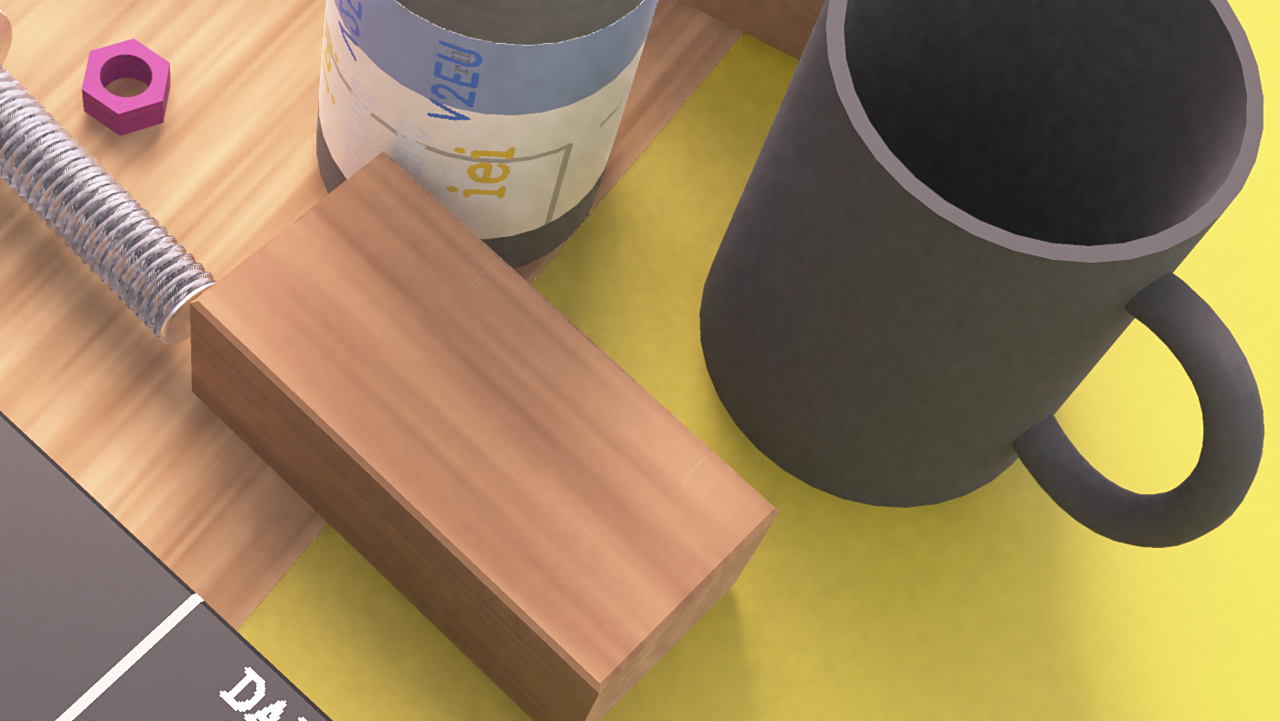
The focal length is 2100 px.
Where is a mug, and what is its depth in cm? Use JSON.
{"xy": [960, 311], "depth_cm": 35.0}
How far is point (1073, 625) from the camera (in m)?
0.417
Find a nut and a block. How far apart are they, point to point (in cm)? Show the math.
Nut: at (121, 67), depth: about 42.9 cm
Block: at (473, 445), depth: about 36.8 cm
Difference across the image: about 10.7 cm
Depth difference = 42.9 - 36.8 = 6.1 cm
Total distance = sqrt(difference across the image^2 + depth difference^2) = sqrt(10.7^2 + 6.1^2) = 12.3 cm
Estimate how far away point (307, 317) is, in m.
0.373
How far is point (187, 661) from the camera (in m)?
0.299
